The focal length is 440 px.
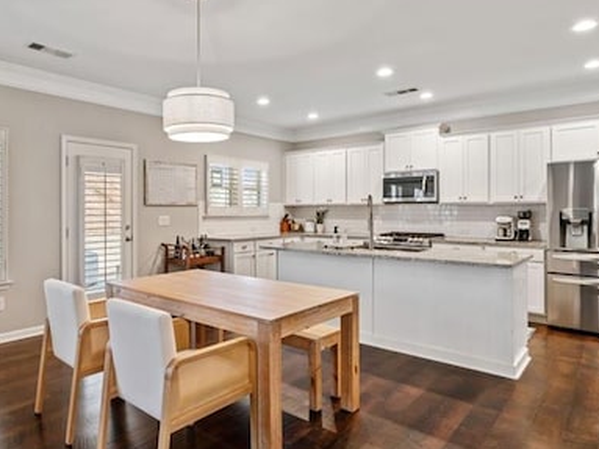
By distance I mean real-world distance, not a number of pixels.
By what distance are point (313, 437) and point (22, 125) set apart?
3779 millimetres

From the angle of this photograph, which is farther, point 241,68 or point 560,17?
point 241,68

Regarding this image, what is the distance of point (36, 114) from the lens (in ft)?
13.5

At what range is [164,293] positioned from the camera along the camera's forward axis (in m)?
2.73

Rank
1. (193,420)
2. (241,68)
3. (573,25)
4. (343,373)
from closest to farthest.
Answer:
(193,420), (343,373), (573,25), (241,68)

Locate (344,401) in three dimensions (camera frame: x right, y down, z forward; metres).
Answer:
(0.27, 1.12, 2.97)

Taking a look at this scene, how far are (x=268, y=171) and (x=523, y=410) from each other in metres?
5.04

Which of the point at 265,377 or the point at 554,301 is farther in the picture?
the point at 554,301

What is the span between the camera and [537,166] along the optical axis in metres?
5.43

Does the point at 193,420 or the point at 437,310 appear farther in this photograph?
the point at 437,310

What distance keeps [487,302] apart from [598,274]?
1894 mm

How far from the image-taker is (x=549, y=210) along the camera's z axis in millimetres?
5065

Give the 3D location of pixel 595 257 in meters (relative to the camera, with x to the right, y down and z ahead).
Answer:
(2.89, 0.31, 4.84)

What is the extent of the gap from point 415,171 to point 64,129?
443 centimetres

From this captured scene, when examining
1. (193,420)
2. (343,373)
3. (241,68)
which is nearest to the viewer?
(193,420)

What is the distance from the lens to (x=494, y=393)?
3.30 metres

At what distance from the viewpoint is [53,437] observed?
2.42 meters

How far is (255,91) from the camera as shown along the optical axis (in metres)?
5.12

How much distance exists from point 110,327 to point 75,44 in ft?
8.53

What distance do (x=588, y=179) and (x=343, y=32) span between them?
309 cm

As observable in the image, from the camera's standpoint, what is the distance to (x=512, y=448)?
258 cm

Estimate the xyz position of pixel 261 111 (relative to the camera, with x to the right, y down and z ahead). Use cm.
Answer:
(-55, -160, 618)

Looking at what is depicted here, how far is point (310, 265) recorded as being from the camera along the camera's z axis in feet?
15.0
